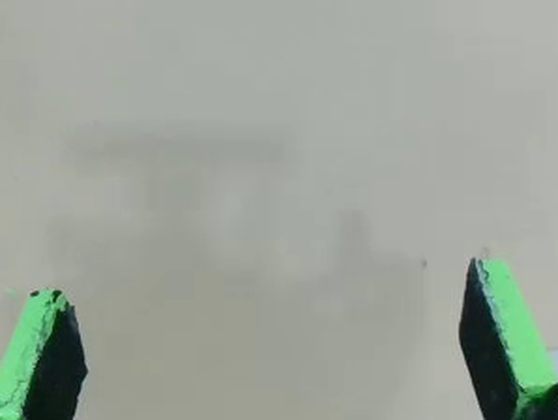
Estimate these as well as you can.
Tell me if the surface at (332, 184) is nearer to the camera than 20 inches. (Y/N) -> Y
Could you estimate how far the surface at (124, 330) is from the camera? -> It's 10.3 inches away.
I'd like the distance from the camera to the surface at (132, 209). -> Maybe 10.4 inches.
Is the gap between the camera and the surface at (521, 173) smaller than 5 inches? (Y/N) -> N
